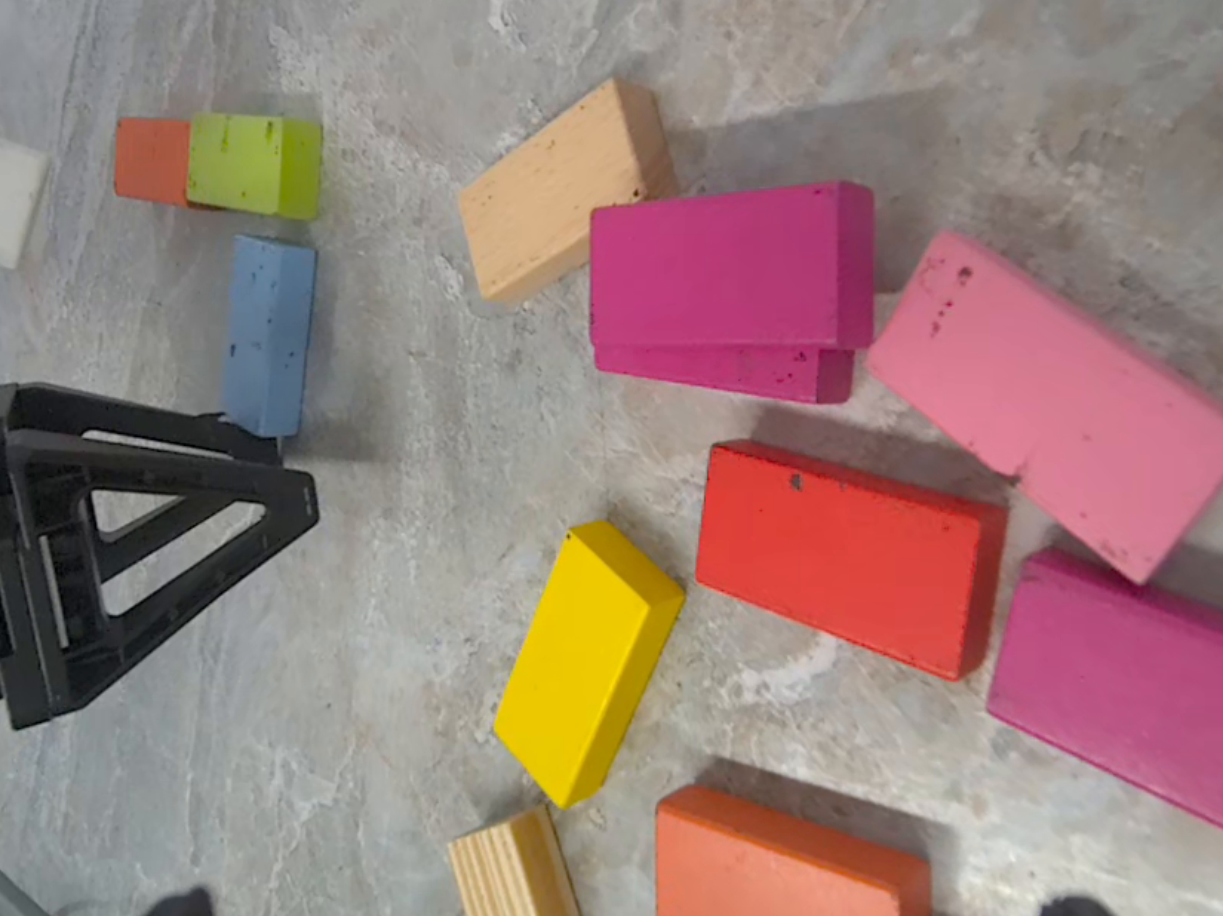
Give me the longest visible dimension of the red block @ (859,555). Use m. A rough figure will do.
0.06 m
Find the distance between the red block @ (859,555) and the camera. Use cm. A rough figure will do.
20 cm
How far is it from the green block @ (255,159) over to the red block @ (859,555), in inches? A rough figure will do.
9 in
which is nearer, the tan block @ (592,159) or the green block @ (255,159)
The tan block
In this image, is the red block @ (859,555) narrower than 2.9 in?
Yes
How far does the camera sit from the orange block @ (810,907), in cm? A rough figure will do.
21 cm
